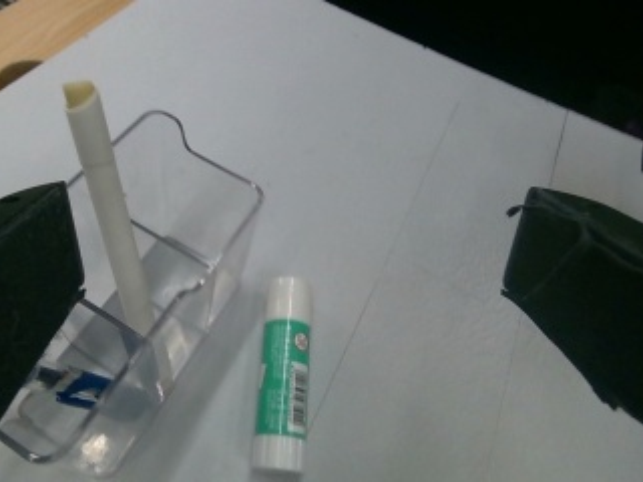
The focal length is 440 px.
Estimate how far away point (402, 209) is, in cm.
31.5
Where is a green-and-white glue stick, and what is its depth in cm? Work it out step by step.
Position in the image: (286, 378)
Opposite edges: (262, 373), (308, 378)
Size in the image = sqrt((308 - 262)**2 + (378 - 373)**2) = 46 px
Physical size ~ 2.3 cm
Depth = focal length * physical size / size in the image = 440 * 2.3 / 46 = 22.0 cm
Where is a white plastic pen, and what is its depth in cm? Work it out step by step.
Position in the image: (109, 215)
Opposite edges: (94, 210), (125, 202)
Size in the image = sqrt((125 - 94)**2 + (210 - 202)**2) = 32 px
Physical size ~ 1.2 cm
Depth = focal length * physical size / size in the image = 440 * 1.2 / 32 = 16.5 cm
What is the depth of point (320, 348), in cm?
25.0
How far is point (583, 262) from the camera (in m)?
0.07
